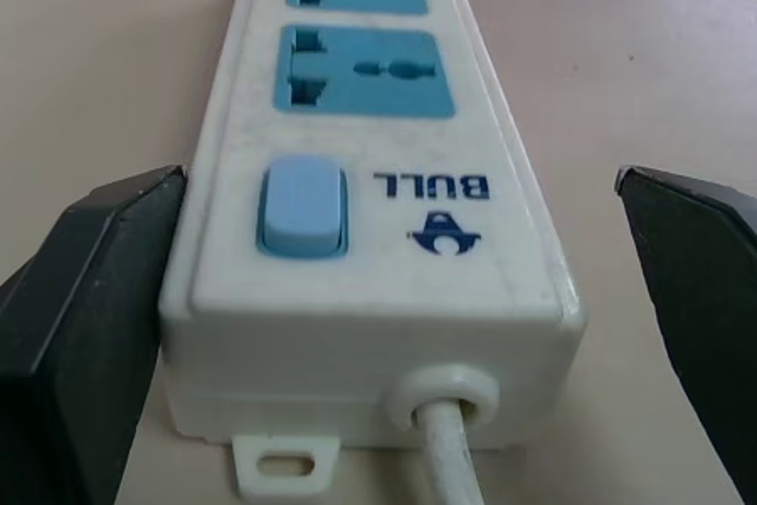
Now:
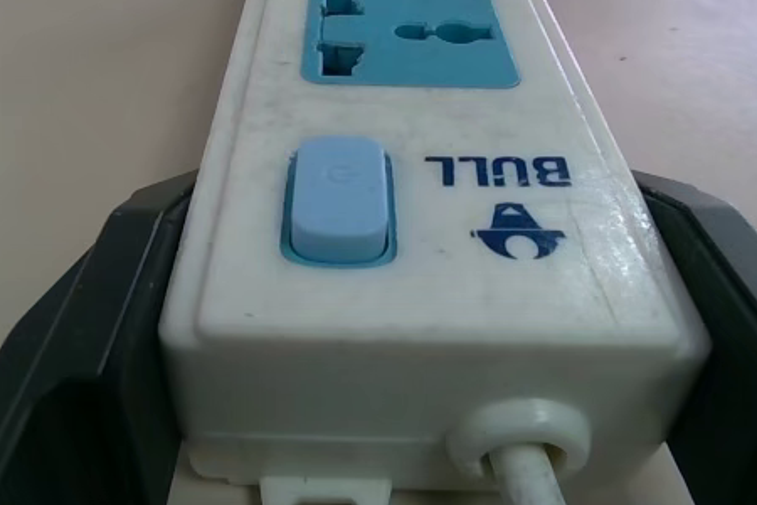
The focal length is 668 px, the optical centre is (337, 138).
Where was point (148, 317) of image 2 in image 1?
on the gripper
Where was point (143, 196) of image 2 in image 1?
on the gripper
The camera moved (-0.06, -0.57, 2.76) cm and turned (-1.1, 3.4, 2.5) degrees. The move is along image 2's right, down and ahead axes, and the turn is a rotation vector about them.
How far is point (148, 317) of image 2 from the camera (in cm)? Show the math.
Same point in image 1: it moves with the camera, so can't triangulate
Depth ≈ 6.6 cm
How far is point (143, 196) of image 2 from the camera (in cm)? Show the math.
Same point in image 1: it moves with the camera, so can't triangulate
Depth ≈ 8.4 cm
